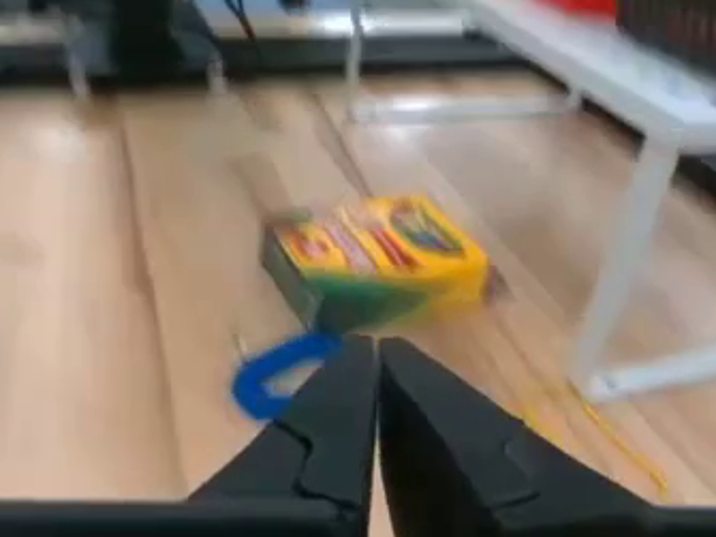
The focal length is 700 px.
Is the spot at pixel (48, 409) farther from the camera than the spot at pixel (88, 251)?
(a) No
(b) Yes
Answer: (a) No
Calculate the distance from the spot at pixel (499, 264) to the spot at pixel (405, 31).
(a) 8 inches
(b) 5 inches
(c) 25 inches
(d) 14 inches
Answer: (d) 14 inches
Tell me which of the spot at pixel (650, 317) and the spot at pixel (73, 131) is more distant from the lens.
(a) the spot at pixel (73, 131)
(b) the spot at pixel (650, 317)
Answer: (a) the spot at pixel (73, 131)
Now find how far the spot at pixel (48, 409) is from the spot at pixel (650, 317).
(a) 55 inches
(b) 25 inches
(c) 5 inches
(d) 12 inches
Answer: (d) 12 inches
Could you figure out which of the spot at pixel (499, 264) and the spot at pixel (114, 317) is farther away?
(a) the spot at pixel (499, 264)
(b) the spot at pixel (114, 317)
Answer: (a) the spot at pixel (499, 264)
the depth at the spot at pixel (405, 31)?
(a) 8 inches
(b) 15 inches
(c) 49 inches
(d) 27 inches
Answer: (d) 27 inches
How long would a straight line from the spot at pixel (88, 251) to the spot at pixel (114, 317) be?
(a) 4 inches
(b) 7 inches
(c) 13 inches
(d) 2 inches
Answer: (d) 2 inches
